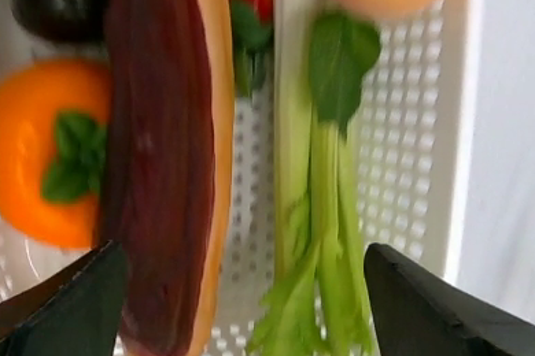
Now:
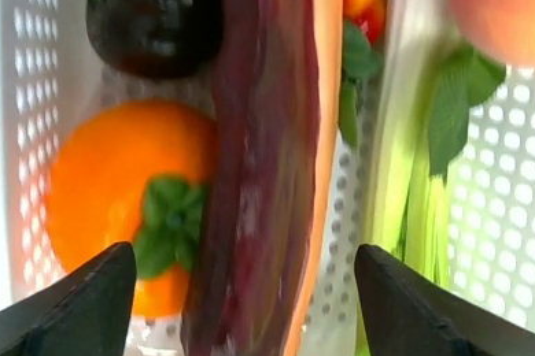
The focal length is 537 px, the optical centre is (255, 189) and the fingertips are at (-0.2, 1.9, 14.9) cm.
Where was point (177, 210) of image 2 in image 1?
[89, 149]
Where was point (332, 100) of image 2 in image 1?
[224, 58]
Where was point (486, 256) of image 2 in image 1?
[387, 202]
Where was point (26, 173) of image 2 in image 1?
out of view
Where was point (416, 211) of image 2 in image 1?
[317, 163]
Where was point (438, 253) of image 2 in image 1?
[345, 205]
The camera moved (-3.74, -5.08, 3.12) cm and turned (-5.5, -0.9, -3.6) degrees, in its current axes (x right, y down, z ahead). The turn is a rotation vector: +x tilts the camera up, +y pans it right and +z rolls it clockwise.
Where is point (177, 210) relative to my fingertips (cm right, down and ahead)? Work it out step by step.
In image 1: (89, 149)
Lens distortion: small
Without the rotation = (89, 149) rotated by (5.5, 0.9, 3.6) degrees = (101, 87)
Disparity in y = 87 − 210 = -123 px
Pixels from centre = 87 − 189 = -102 px
Depth = (focal length × move down − pixels from centre × move ahead) ÷ disparity = (537 × (-5.08) − (-102) × 3.12) ÷ (-123) = (-2727.96 − (-318.24)) ÷ (-123) = -2409.72 ÷ (-123) = 19.6 cm
Right of the camera = (x − centre x) × depth ÷ focal length = (177 − 255) × 19.6 ÷ 537 = -2.8 cm
Down from the camera = (y − centre y) × depth ÷ focal length = (210 − 189) × 19.6 ÷ 537 = 0.8 cm
From the fingertips = (right, down, depth) − fingertips = (-2.8, 0.8, 19.6) − (-0.2, 1.9, 14.9) = (-2.6, -1.1, 4.7) cm
Would the fingertips close on that exact spot? no
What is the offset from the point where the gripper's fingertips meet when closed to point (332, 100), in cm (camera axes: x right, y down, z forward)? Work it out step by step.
In image 1: (224, 58)
Lens distortion: small
Without the rotation = (224, 58) rotated by (5.5, 0.9, 3.6) degrees = (242, 1)
Disparity in y = 1 − 100 = -99 px
Pixels from centre = 1 − 189 = -188 px
Depth = (focal length × move down − pixels from centre × move ahead) ÷ disparity = (537 × (-5.08) − (-188) × 3.12) ÷ (-99) = (-2727.96 − (-586.56)) ÷ (-99) = -2141.4 ÷ (-99) = 21.6 cm
Right of the camera = (x − centre x) × depth ÷ focal length = (332 − 255) × 21.6 ÷ 537 = 3.1 cm
Down from the camera = (y − centre y) × depth ÷ focal length = (100 − 189) × 21.6 ÷ 537 = -3.6 cm
From the fingertips = (right, down, depth) − fingertips = (3.1, -3.6, 21.6) − (-0.2, 1.9, 14.9) = (3.3, -5.5, 6.7) cm
Would the fingertips close on that exact spot? no
